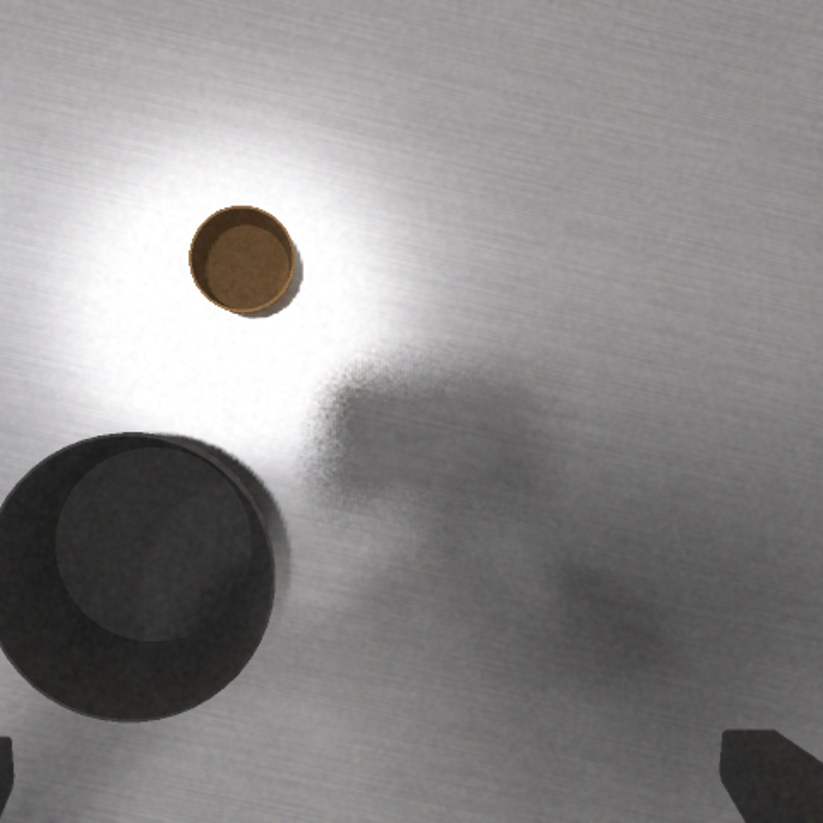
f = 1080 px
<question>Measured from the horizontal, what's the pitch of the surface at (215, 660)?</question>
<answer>82 degrees</answer>
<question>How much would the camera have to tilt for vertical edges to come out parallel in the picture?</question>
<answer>83 degrees</answer>
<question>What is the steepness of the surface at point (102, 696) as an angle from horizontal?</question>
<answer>84 degrees</answer>
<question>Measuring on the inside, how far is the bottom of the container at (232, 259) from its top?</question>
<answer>4.5 centimetres</answer>
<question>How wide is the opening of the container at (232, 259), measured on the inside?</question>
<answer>3.9 centimetres</answer>
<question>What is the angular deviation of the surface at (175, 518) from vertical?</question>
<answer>90 degrees</answer>
